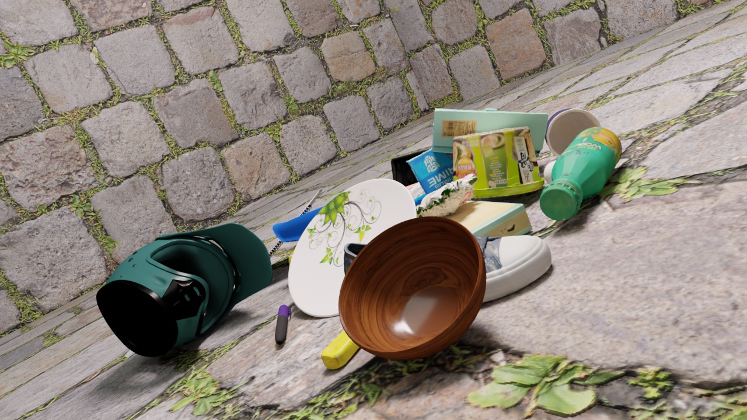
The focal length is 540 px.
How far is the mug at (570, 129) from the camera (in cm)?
91.2
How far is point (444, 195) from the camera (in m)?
0.732
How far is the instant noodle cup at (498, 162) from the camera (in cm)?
83.6
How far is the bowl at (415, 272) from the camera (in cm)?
51.2
